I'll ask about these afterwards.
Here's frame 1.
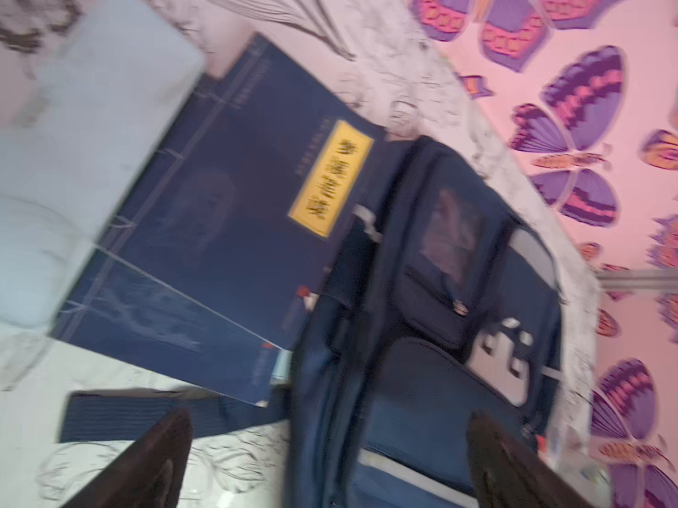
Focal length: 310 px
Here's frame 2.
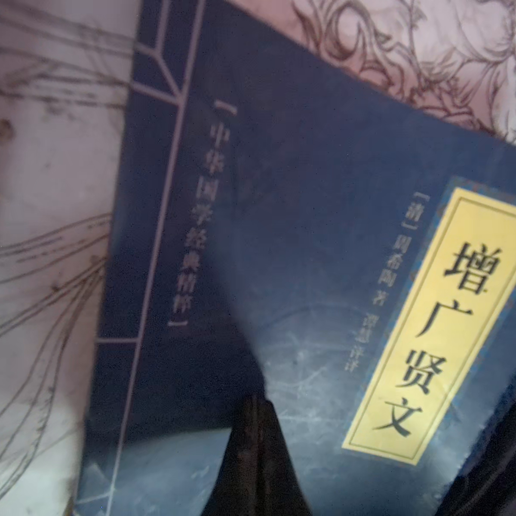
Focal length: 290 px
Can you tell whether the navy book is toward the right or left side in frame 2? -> Right.
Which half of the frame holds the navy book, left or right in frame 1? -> Left.
